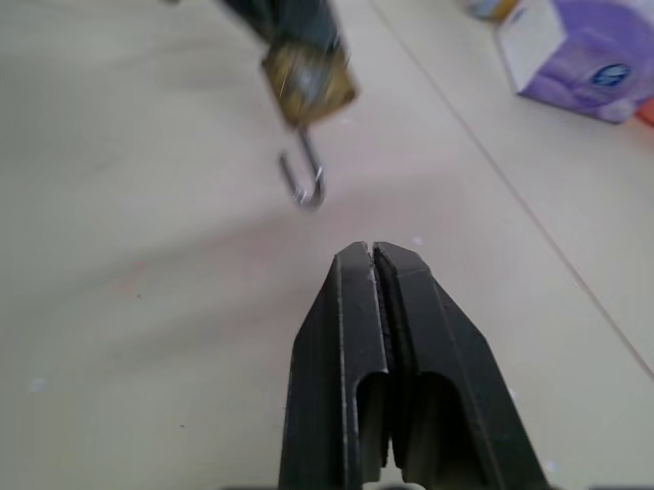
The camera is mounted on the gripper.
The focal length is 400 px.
Quick one: depth of the brass padlock @ (x=308, y=83), in inches?
Answer: It's about 5in away.
Report the depth difference of the spot at pixel (x=491, y=71) with respect to the spot at pixel (x=112, y=166). (in inches)
Answer: The spot at pixel (x=491, y=71) is 7in farther back.
I want to know how far the spot at pixel (x=545, y=266) is from the camera. (in inches)
Answer: I'd estimate 10in.
i need the depth for the spot at pixel (x=340, y=265)
(in inches)
Answer: Depth: 3in.
What's the spatial distance between the spot at pixel (x=340, y=265) and the spot at pixel (x=491, y=71), in inches?
Answer: Roughly 14in.
Is the purple box @ (x=576, y=55) nearer the camera than the spot at pixel (x=602, y=322) is?
Answer: no
How distant is the brass padlock @ (x=308, y=83) from the purple box @ (x=576, y=55), in inches?
Answer: About 11in, straight-line.
How far does the camera sit from the spot at pixel (x=556, y=85), in inches?
Answer: Somewhere near 13in.
